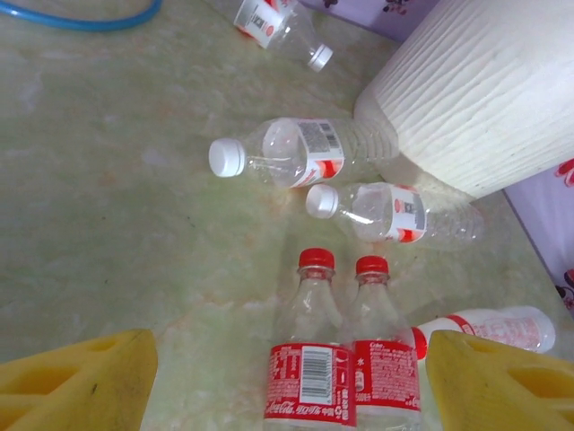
The white-capped bottle at column 290, row 152 less wide than 3 cm? Answer yes or no. Answer: No
How wide does the hand have to open to take the small bottle at column 381, row 211? Roughly is fine. Answer: About 6 cm
need distance the red-capped bottle at column 387, row 397 to the small bottle at column 381, row 211
Roughly is fine. Answer: About 17 cm
I'd like to know the distance between the ribbed cream-white round bin at column 475, row 93 and the white-capped bottle at column 290, row 152. Roughly is fine. Answer: About 21 cm
Of the red-capped bottle at column 387, row 397 and the small bottle at column 381, row 211, which one is farther from the camera? Answer: The small bottle
